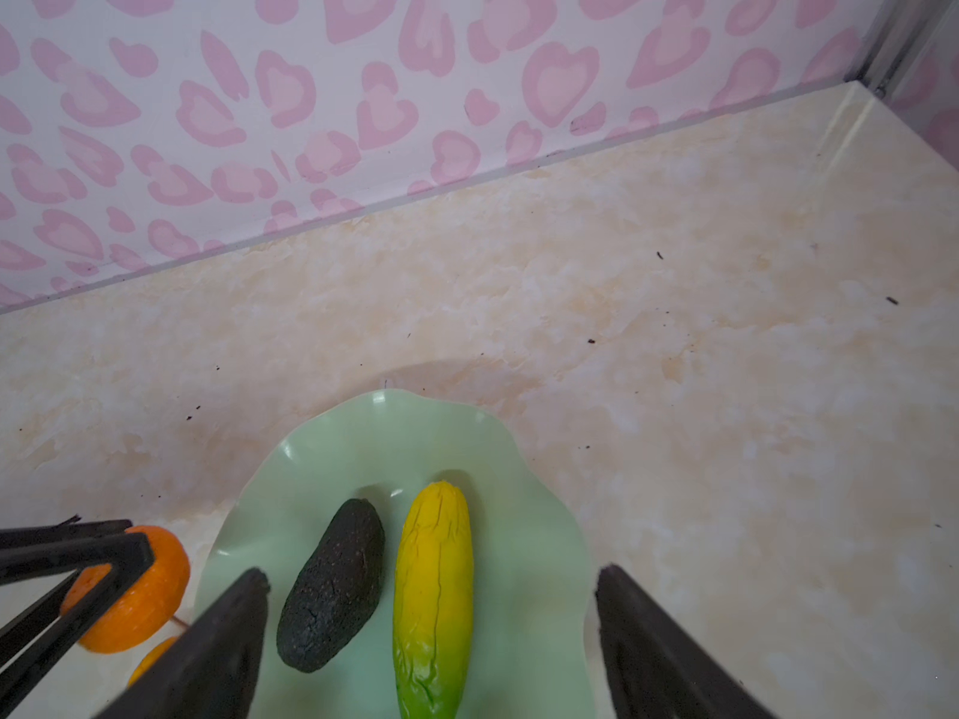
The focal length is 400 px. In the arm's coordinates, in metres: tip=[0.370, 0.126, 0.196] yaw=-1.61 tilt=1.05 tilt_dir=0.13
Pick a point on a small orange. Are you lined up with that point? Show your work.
Small orange: at (145, 607)
Spot straight below the gripper: (505, 612)
Gap right in the image ≈ -0.150 m
Gap up in the image ≈ 0.001 m
Image right, in the arm's axes = (cos(yaw), sin(yaw)) = (cos(-1.61), sin(-1.61)) = (-0.039, -0.999)
Image up, in the arm's axes = (-sin(yaw), cos(yaw)) = (0.999, -0.039)
Move = gap right · image right + gap up · image up = -0.150 · (-0.039, -0.999) + 0.001 · (0.999, -0.039) = (0.007, 0.150) m
New position = tip + move = (0.370, 0.126) + (0.007, 0.150) = (0.377, 0.276) m
Distance to move = √(0.007² + 0.150²) = 0.150 m
Lined up (within 0.02 m)? 0.150 ≥ 0.02, so no
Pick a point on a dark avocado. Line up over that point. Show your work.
Dark avocado: at (333, 597)
Spot straight below the gripper: (505, 612)
Gap right in the image ≈ -0.092 m
Gap up in the image ≈ 0.007 m
Image right, in the arm's axes = (cos(yaw), sin(yaw)) = (cos(-1.61), sin(-1.61)) = (-0.039, -0.999)
Image up, in the arm's axes = (-sin(yaw), cos(yaw)) = (0.999, -0.039)
Move = gap right · image right + gap up · image up = -0.092 · (-0.039, -0.999) + 0.007 · (0.999, -0.039) = (0.011, 0.092) m
New position = tip + move = (0.370, 0.126) + (0.011, 0.092) = (0.381, 0.218) m
Distance to move = √(0.011² + 0.092²) = 0.093 m
Lined up to begin with (within 0.02 m)? 0.093 ≥ 0.02, so no
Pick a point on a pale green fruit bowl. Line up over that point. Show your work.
Pale green fruit bowl: at (397, 440)
Spot straight below the gripper: (505, 612)
Gap right in the image ≈ -0.059 m
Gap up in the image ≈ 0.095 m
Image right, in the arm's axes = (cos(yaw), sin(yaw)) = (cos(-1.61), sin(-1.61)) = (-0.039, -0.999)
Image up, in the arm's axes = (-sin(yaw), cos(yaw)) = (0.999, -0.039)
Move = gap right · image right + gap up · image up = -0.059 · (-0.039, -0.999) + 0.095 · (0.999, -0.039) = (0.097, 0.055) m
New position = tip + move = (0.370, 0.126) + (0.097, 0.055) = (0.467, 0.181) m
Distance to move = √(0.097² + 0.055²) = 0.112 m
Lined up to begin with (within 0.02 m)? 0.112 ≥ 0.02, so no
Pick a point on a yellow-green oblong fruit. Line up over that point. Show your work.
Yellow-green oblong fruit: at (433, 562)
Spot straight below the gripper: (505, 612)
Gap right in the image ≈ -0.034 m
Gap up in the image ≈ 0.022 m
Image right, in the arm's axes = (cos(yaw), sin(yaw)) = (cos(-1.61), sin(-1.61)) = (-0.039, -0.999)
Image up, in the arm's axes = (-sin(yaw), cos(yaw)) = (0.999, -0.039)
Move = gap right · image right + gap up · image up = -0.034 · (-0.039, -0.999) + 0.022 · (0.999, -0.039) = (0.023, 0.033) m
New position = tip + move = (0.370, 0.126) + (0.023, 0.033) = (0.393, 0.159) m
Distance to move = √(0.023² + 0.033²) = 0.040 m
Lined up to begin with (within 0.02 m)? 0.040 ≥ 0.02, so no
